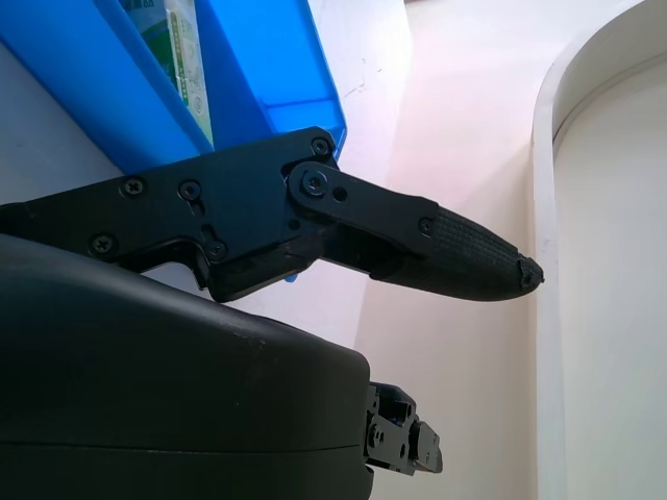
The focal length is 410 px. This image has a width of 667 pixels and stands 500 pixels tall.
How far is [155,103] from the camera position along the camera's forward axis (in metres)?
0.171

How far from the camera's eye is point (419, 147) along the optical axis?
2.072ft

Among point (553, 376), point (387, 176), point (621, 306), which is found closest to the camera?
point (553, 376)

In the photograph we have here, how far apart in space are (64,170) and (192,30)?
0.317ft

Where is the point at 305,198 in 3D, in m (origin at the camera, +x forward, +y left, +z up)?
(0.082, 0.007, 0.010)

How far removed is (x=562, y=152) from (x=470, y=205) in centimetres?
13.2

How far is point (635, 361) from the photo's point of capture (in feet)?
1.347

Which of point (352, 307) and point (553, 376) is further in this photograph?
point (352, 307)

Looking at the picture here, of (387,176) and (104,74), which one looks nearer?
(104,74)

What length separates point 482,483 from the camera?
416 mm

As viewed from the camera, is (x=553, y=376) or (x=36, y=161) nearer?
(x=36, y=161)

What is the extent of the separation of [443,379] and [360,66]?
39.2 cm

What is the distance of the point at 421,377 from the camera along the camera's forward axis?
0.482 meters

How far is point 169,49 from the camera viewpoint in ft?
0.639

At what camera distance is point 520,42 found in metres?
0.644

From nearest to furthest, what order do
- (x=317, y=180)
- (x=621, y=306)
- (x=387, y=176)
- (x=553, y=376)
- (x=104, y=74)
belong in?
1. (x=317, y=180)
2. (x=104, y=74)
3. (x=553, y=376)
4. (x=621, y=306)
5. (x=387, y=176)

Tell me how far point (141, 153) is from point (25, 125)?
47mm

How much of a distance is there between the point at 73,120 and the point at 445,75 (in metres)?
0.605

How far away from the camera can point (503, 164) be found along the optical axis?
57.3cm

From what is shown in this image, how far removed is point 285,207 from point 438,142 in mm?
586

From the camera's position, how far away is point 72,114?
19.6 centimetres

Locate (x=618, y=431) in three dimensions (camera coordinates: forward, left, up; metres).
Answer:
(0.398, -0.271, -0.177)

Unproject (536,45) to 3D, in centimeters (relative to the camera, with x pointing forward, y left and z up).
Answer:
(63.1, -30.2, 32.0)
